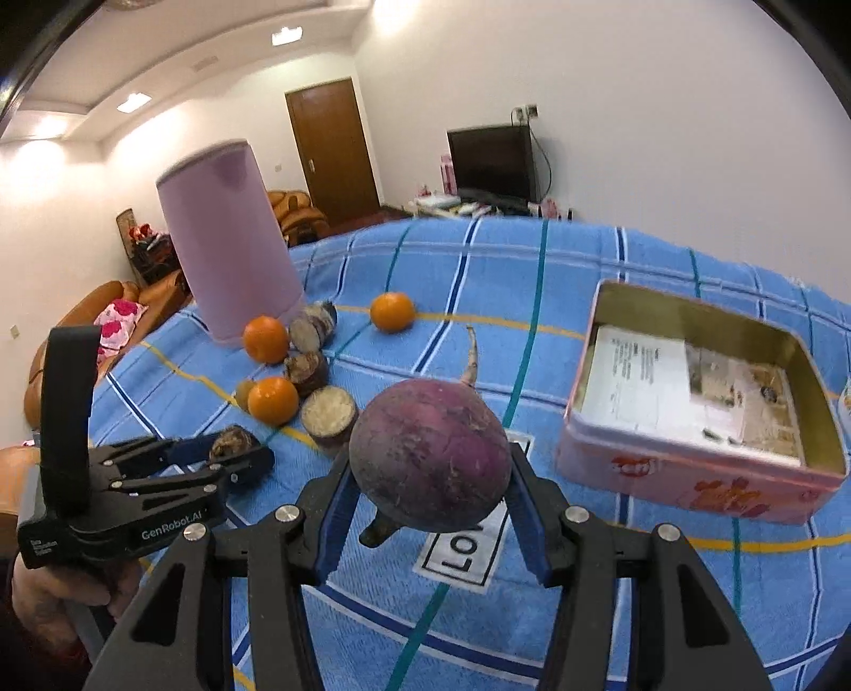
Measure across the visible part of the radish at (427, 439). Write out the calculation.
Real span: about 4.6 cm
Opposite edges: (350, 463), (497, 418)
Span in the image = sqrt((497 - 350)^2 + (463 - 418)^2) = 154 px
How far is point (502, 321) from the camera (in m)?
0.279
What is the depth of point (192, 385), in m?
0.285
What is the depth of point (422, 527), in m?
0.085
